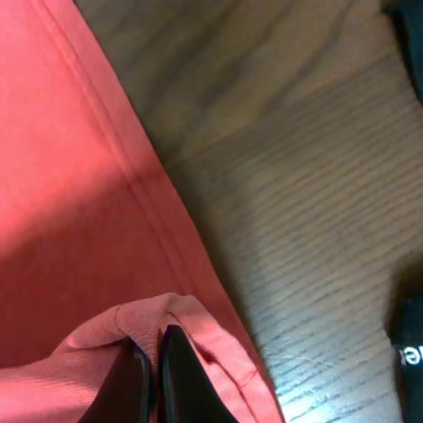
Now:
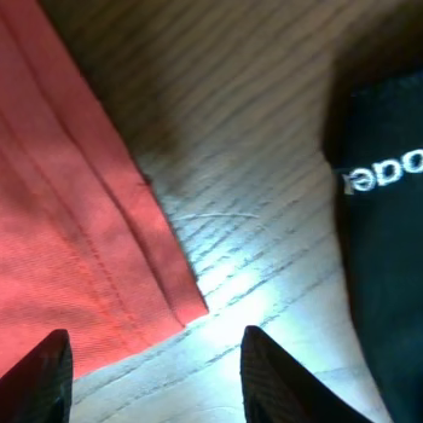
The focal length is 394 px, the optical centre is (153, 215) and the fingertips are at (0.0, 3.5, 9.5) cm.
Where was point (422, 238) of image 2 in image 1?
out of view
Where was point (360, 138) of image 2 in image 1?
[409, 328]
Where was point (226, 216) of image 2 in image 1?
[314, 362]
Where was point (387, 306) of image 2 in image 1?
out of view
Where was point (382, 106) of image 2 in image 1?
[422, 311]
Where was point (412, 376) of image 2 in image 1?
out of view
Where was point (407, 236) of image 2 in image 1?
out of view
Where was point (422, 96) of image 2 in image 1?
out of view
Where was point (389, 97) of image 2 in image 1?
out of view
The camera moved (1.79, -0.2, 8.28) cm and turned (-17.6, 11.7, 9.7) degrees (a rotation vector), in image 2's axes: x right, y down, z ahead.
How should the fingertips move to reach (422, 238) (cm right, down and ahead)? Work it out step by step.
Match in image 1: out of view, so can't triangulate
Estimated depth ≈ 11.7 cm
Right of the camera = (x - centre x) × depth / focal length = (422 - 153) × 11.7 / 394 = 8.0 cm
Down from the camera = (y - centre y) × depth / focal length = (238 - 215) × 11.7 / 394 = 0.7 cm
From the fingertips = (right, down, depth) - fingertips = (8.0, 0.7, 11.7) - (0.0, 3.5, 9.5) = (8.0, -2.8, 2.2) cm
Between the fingers? no
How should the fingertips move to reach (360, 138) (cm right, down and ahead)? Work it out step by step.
Match in image 1: (409, 328)
Lens distortion: small
Corrected for the turn = (409, 328) rotated by (17.6, -11.7, -9.7) degrees = (306, 167)
Disparity in x = 306 - 360 = -54 px
Pixels from centre = 306 - 153 = 153 px
Depth = (focal length × move right - pixels from centre × move ahead) / disparity = (394 × 1.79 - 153 × 8.28) / (-54) = (705.26 - 1266.84) / (-54) = -561.58 / (-54) = 10.4 cm
Right of the camera = (x - centre x) × depth / focal length = (360 - 153) × 10.4 / 394 = 5.5 cm
Down from the camera = (y - centre y) × depth / focal length = (138 - 215) × 10.4 / 394 = -2.0 cm
From the fingertips = (right, down, depth) - fingertips = (5.5, -2.0, 10.4) - (0.0, 3.5, 9.5) = (5.5, -5.5, 0.9) cm
Between the fingers? no
